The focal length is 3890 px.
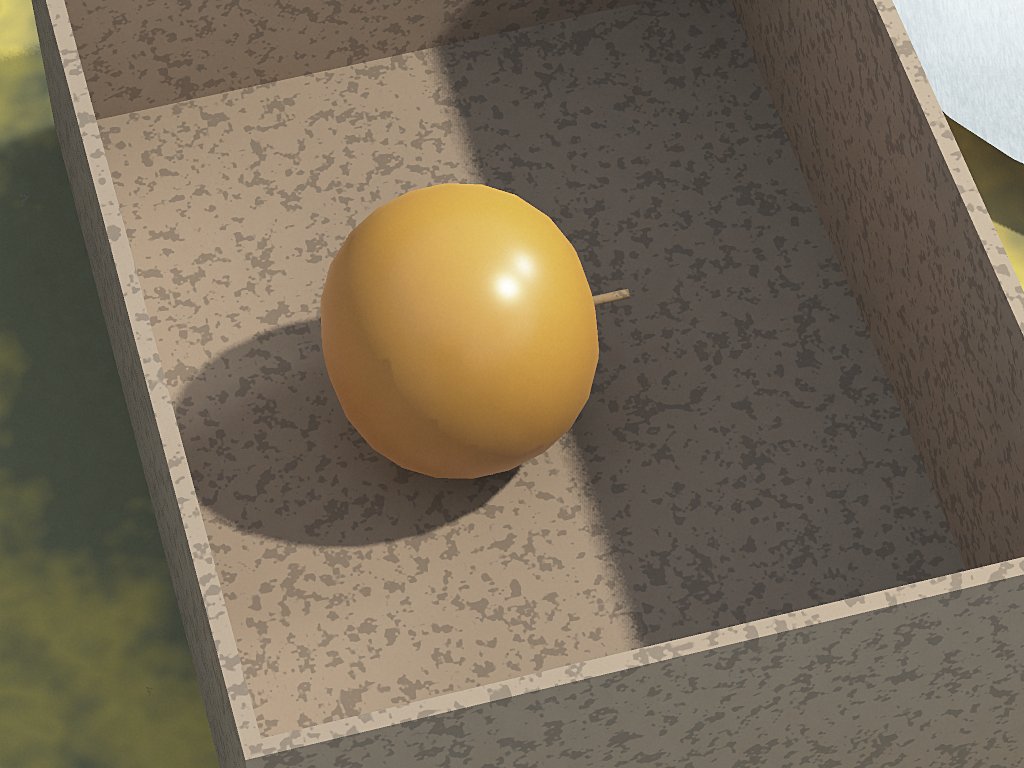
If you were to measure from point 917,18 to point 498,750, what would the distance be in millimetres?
328

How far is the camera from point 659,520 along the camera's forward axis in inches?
39.49

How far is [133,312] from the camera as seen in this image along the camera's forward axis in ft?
2.95

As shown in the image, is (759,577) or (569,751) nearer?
(569,751)

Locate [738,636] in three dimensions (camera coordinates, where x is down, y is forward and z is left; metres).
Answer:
(0.054, 0.839, -0.049)

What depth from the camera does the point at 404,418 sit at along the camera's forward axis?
96.8 cm

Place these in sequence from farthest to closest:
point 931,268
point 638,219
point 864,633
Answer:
point 638,219 → point 931,268 → point 864,633

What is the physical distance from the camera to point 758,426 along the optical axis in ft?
3.35

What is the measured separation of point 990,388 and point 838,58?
0.387 ft

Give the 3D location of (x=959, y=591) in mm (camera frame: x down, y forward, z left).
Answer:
(45, 845, -97)

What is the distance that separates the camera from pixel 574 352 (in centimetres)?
97.3

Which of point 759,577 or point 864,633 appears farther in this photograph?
point 759,577

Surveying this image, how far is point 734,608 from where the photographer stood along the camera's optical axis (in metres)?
0.98

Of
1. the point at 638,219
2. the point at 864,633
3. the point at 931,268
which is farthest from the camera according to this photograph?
the point at 638,219

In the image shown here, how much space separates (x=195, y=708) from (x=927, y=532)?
0.19 metres

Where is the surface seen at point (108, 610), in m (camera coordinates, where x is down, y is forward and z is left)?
(0.058, 0.995, 0.103)

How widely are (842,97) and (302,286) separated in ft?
0.52

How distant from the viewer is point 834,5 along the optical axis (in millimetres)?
994

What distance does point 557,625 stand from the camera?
3.228ft

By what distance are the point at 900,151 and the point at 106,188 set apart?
0.643ft

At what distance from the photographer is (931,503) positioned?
1.00 m

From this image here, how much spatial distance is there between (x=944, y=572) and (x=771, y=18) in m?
0.17

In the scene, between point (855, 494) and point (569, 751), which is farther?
point (855, 494)
